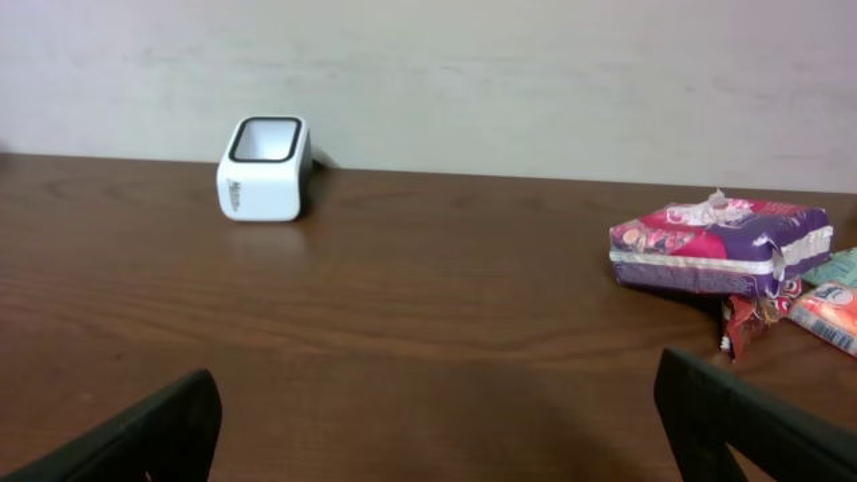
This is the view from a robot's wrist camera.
How far ahead of the fingertips is the small orange packet at column 822, row 312, measured along the gripper's pointing direction? Answer in a sentence. Answer: Depth-wise, along the approach, the small orange packet at column 822, row 312 lies in front of the fingers by 0.208 meters.
Say how far the tool tip is from the mint-green packet at column 837, row 269. Answer in a sentence. Answer: The mint-green packet at column 837, row 269 sits 0.439 meters from the gripper's fingertips.
If the gripper were to line up with the small orange packet at column 822, row 312, would it shift left or right? Answer in a sentence. Answer: Horizontally, the small orange packet at column 822, row 312 is offset from the gripper to the right.
